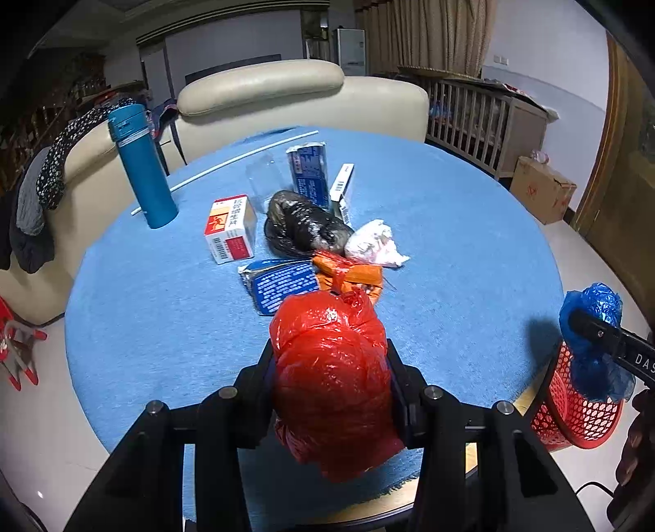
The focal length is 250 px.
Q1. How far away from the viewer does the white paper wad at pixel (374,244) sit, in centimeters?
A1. It's 24.8 centimeters away.

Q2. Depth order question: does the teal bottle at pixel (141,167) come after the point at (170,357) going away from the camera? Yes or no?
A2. yes

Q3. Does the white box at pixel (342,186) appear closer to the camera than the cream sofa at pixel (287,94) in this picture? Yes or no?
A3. yes

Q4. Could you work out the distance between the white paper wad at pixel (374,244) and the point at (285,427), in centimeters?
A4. The distance is about 19.9 centimeters.

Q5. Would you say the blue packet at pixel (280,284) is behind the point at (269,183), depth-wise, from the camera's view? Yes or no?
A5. no

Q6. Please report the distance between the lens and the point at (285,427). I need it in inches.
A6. Depth: 3.3 inches.

